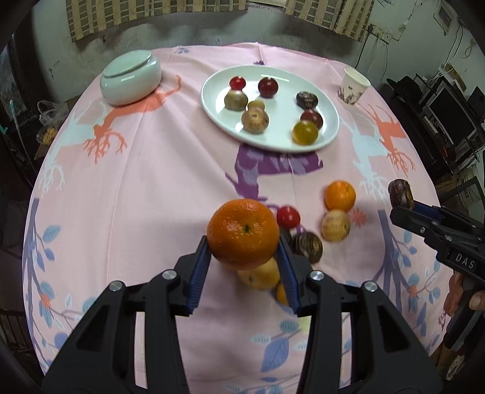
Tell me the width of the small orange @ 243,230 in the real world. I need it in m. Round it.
I'd say 0.04 metres.

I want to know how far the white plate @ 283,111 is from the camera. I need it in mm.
321 millimetres.

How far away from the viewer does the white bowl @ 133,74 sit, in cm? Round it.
Somewhere near 25 centimetres.

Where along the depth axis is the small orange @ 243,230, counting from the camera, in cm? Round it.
It's 10 centimetres away.

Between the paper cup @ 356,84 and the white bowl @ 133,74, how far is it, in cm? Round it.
About 46 centimetres apart.

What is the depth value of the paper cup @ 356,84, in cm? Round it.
31 centimetres.

